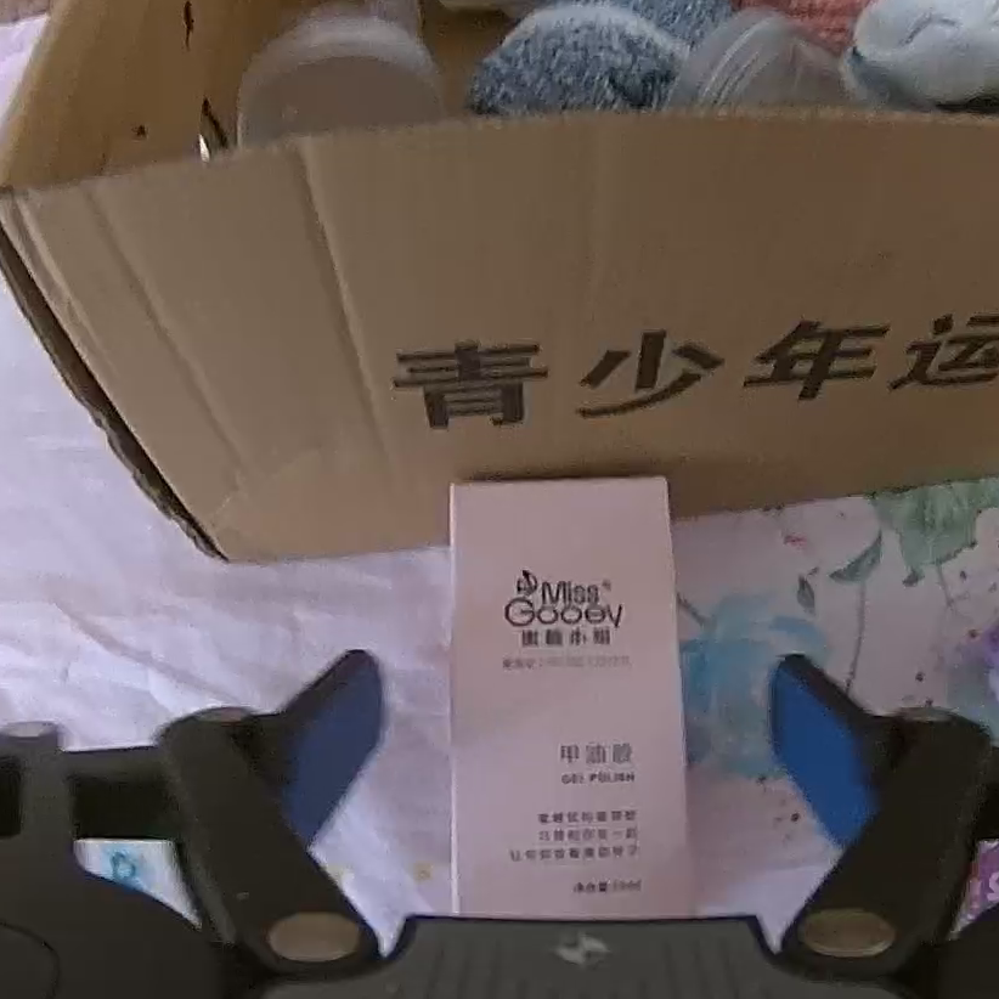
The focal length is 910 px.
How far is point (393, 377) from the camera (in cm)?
13.2
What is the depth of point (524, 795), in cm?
13.2
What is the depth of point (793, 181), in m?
0.106
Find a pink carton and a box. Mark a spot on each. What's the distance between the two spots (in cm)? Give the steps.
Pink carton: at (570, 709), depth ≈ 14.0 cm
Box: at (714, 320), depth ≈ 13.0 cm
Offset in the image plane ≈ 6.3 cm
Depth offset = 14.0 - 13.0 = 1.0 cm
Distance = sqrt(offset in the image plane^2 + depth offset^2) = sqrt(6.3^2 + 1.0^2) = 6.4 cm
